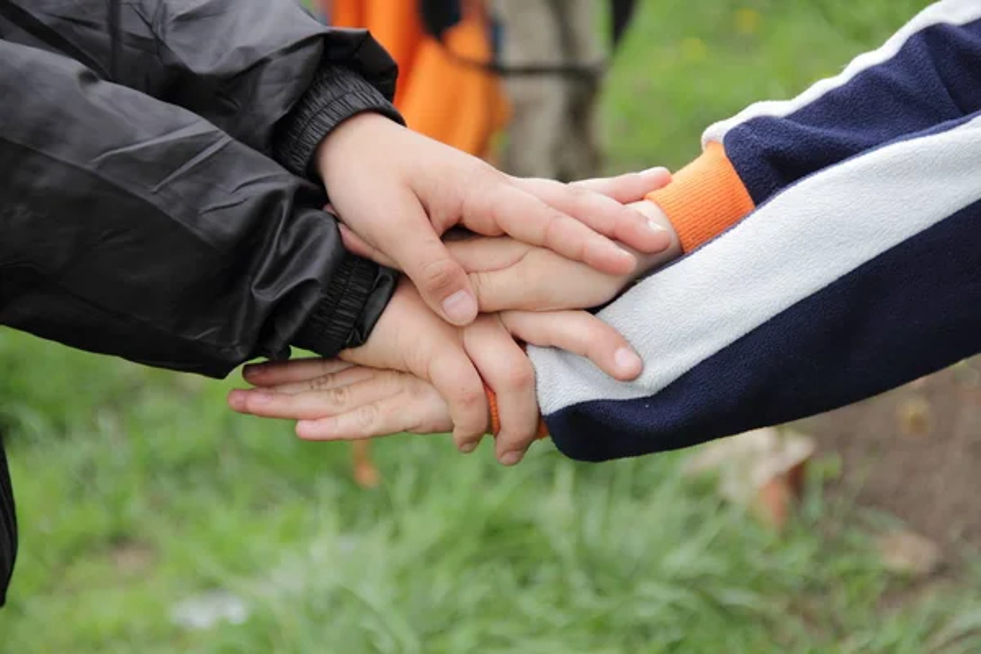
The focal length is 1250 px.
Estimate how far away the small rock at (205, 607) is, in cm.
279.9
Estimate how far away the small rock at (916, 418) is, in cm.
304.9
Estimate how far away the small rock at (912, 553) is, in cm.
273.8
